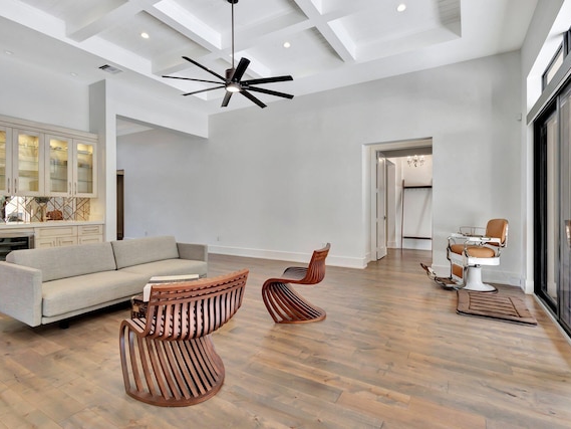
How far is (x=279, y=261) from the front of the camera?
265 inches

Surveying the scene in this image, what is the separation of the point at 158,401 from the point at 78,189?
5.15 m

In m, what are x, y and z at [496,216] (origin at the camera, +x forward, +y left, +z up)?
(4.74, -3.30, -0.03)

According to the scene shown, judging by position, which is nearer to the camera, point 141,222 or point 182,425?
point 182,425

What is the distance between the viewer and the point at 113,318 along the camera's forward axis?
3.38 metres

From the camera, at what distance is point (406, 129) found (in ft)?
17.9

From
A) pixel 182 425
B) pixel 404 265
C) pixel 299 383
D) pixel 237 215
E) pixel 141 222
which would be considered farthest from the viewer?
pixel 141 222

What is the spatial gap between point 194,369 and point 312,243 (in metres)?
4.64

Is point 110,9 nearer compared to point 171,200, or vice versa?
point 110,9

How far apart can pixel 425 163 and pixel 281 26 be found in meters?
6.33

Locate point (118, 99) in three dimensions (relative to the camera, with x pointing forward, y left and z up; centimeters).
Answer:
(601, 317, 218)

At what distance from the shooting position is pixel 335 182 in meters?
6.24

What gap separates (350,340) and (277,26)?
407 cm

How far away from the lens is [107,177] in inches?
230

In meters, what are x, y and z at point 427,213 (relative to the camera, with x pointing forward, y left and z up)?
(8.76, -4.10, 0.03)

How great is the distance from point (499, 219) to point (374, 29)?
3.30 metres

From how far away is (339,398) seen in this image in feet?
6.27

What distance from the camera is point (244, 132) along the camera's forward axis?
7426 millimetres

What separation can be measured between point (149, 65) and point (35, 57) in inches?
63.8

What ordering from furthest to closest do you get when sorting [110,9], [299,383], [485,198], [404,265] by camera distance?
[404,265], [485,198], [110,9], [299,383]

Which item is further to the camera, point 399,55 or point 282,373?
point 399,55

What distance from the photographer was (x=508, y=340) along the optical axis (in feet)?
8.89

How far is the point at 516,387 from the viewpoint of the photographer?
200 cm
